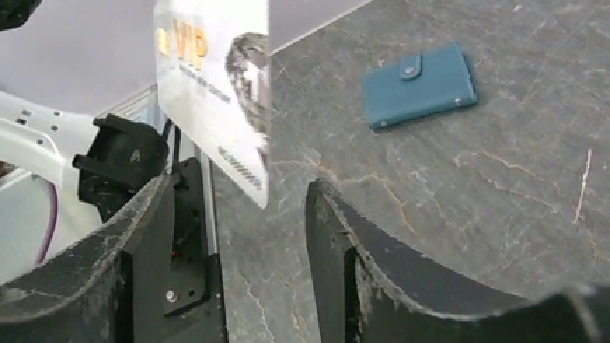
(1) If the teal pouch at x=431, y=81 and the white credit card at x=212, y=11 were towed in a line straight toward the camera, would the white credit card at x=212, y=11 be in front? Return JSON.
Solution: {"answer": "yes"}
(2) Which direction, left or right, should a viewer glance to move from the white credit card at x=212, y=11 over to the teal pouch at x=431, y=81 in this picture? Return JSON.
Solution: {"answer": "right"}
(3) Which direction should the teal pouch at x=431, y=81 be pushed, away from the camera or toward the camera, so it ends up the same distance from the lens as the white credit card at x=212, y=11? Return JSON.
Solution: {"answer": "toward the camera"}
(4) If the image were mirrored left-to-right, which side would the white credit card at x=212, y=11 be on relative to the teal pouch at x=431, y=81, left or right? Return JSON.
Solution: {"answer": "right"}
